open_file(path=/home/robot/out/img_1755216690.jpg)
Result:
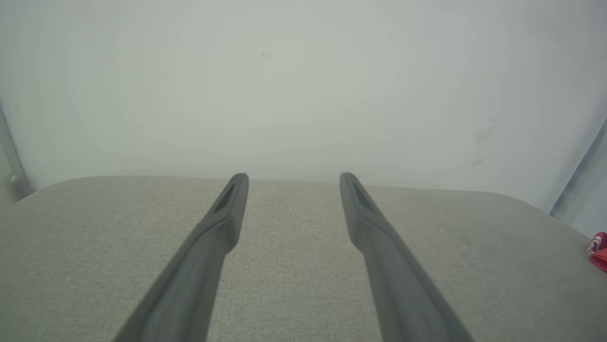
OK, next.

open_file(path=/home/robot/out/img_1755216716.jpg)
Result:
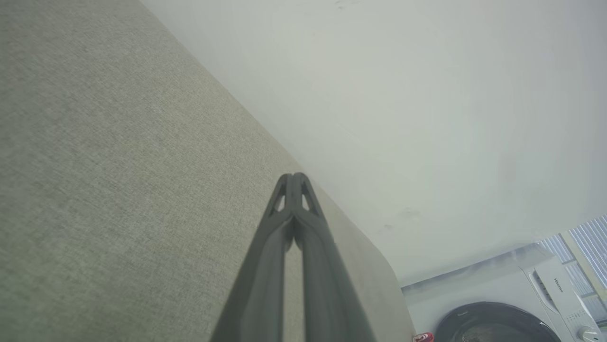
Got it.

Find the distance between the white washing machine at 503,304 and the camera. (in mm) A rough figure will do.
The camera is 905 millimetres from the white washing machine at 503,304.

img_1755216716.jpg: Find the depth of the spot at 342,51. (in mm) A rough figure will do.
I'd say 566 millimetres.

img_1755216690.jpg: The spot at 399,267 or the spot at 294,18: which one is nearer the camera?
It looks like the spot at 399,267 is nearer.

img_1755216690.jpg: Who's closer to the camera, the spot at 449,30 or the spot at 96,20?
Should be the spot at 96,20.

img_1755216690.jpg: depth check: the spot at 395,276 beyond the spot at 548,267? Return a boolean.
False

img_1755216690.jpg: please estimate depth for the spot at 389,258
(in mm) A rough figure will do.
Approximately 65 millimetres.

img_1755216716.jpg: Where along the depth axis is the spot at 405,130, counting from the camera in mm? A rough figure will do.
It's about 680 millimetres away.

